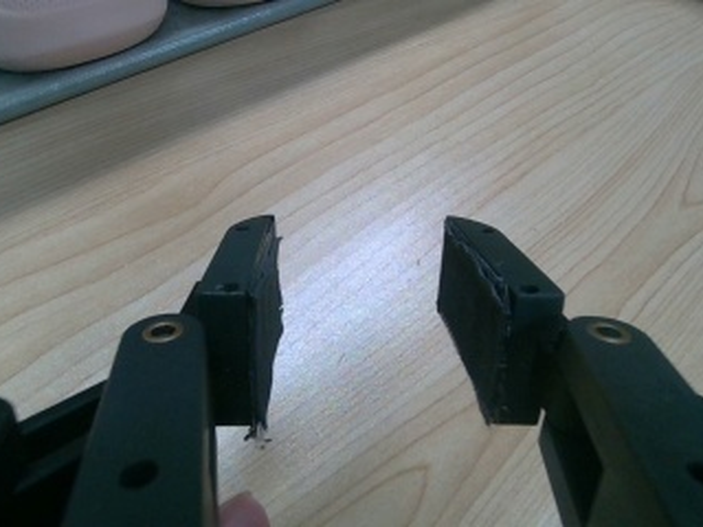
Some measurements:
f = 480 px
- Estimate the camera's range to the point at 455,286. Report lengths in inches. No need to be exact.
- 4 in
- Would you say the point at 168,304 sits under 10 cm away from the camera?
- nope
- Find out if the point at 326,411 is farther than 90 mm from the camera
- yep
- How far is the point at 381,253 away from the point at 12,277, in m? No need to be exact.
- 0.13 m
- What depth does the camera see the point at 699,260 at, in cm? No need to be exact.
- 21 cm
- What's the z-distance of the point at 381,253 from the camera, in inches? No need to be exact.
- 7 in
